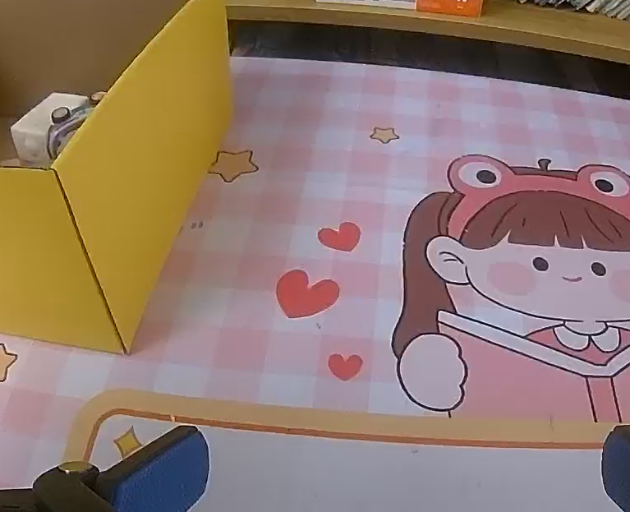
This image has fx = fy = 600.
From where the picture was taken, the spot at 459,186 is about 394 mm away.
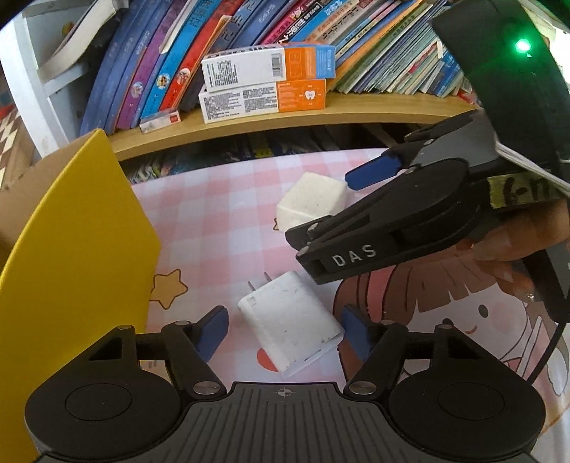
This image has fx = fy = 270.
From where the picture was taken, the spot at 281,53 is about 228 mm away.
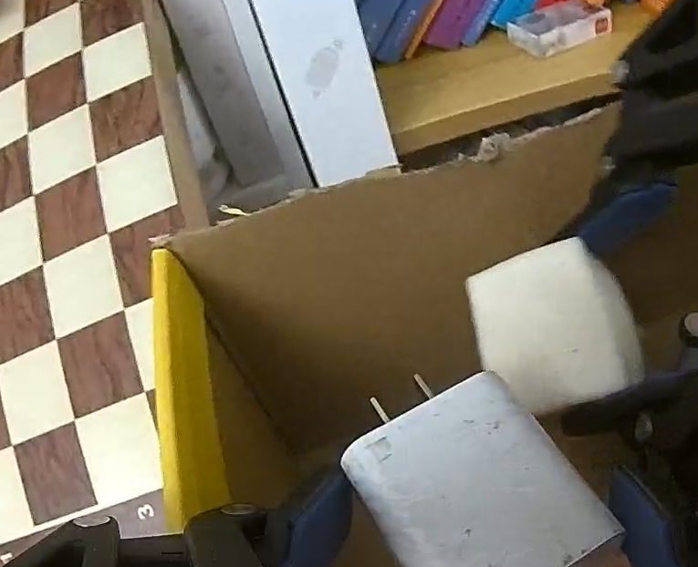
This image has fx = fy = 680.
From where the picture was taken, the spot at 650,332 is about 221 mm away.
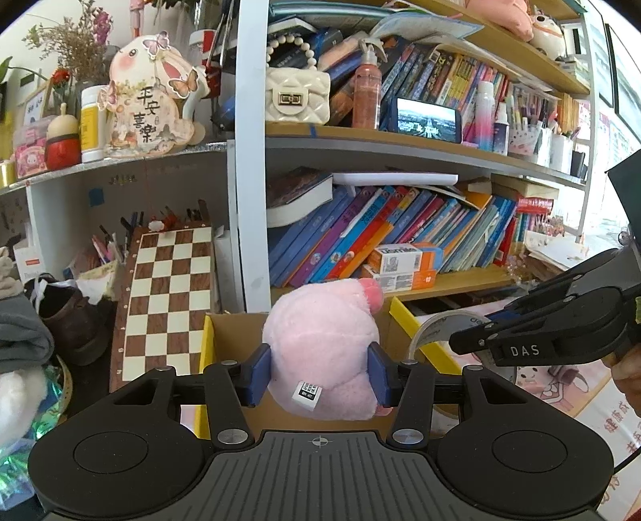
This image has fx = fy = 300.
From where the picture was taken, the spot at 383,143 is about 490 mm away.
